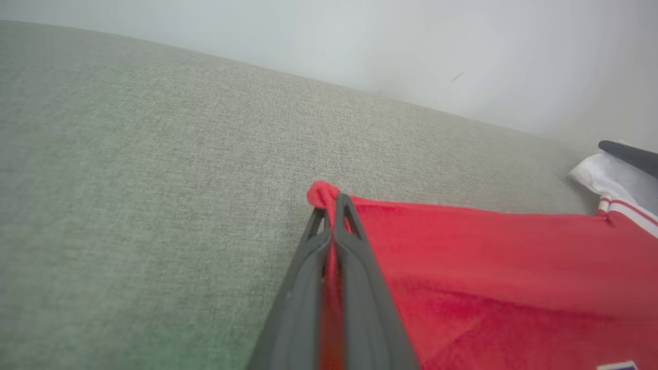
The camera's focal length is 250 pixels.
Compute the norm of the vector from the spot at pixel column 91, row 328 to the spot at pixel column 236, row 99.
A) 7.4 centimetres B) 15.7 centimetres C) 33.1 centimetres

B

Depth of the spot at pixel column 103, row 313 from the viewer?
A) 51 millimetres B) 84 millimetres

B

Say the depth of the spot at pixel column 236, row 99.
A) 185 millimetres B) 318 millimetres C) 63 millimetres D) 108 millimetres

A

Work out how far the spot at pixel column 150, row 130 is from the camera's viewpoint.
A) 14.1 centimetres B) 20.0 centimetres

A

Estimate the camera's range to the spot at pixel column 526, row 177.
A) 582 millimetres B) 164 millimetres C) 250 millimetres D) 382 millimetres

C

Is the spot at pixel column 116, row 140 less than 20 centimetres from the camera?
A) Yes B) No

A

